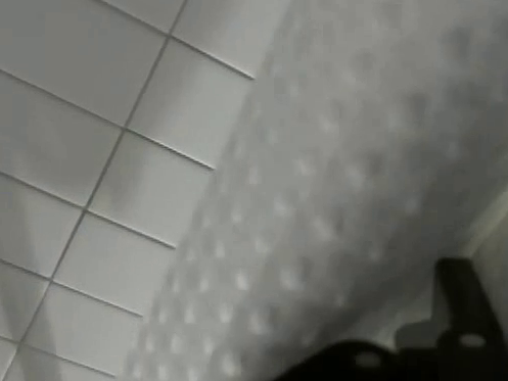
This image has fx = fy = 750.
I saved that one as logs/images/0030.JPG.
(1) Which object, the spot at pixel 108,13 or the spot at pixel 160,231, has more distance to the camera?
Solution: the spot at pixel 160,231
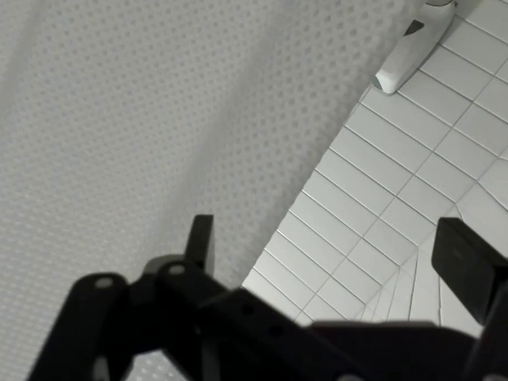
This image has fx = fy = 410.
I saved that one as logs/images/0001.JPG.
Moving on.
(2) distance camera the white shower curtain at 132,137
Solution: 334 mm
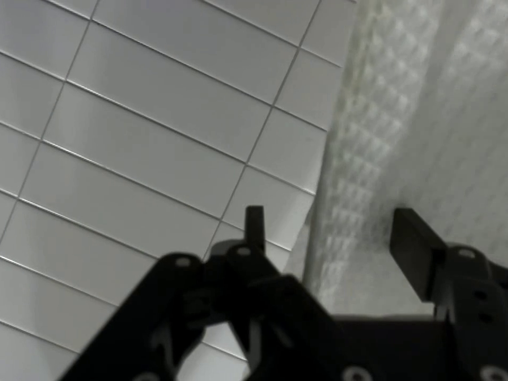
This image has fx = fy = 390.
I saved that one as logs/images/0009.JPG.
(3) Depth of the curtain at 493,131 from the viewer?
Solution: 166 mm
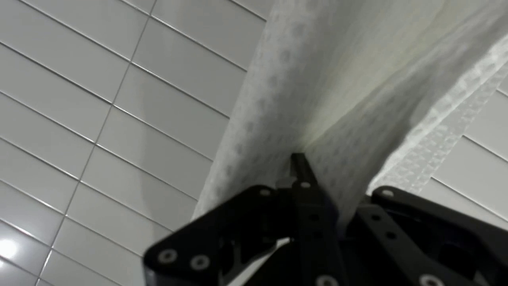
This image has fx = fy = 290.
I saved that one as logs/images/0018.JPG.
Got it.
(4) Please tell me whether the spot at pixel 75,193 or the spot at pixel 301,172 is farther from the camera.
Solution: the spot at pixel 75,193
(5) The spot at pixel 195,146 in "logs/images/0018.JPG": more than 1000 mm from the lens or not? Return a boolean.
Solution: false
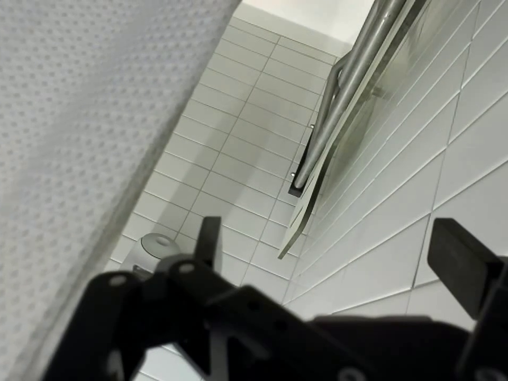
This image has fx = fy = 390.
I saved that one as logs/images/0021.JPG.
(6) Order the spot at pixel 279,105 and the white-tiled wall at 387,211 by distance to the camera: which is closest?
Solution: the white-tiled wall at 387,211
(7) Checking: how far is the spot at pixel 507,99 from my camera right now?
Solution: 298 mm
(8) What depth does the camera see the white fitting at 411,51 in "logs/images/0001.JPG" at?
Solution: 997 mm
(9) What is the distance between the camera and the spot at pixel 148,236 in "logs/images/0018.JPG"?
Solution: 459 mm
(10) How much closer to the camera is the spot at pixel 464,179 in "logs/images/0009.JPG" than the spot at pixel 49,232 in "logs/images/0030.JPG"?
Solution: 339 mm
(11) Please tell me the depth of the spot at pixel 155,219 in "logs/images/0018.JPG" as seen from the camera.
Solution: 452 mm
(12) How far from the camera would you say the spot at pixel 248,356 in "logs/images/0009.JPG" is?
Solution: 110 mm
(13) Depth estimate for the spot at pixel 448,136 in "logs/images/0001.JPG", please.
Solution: 1020 mm
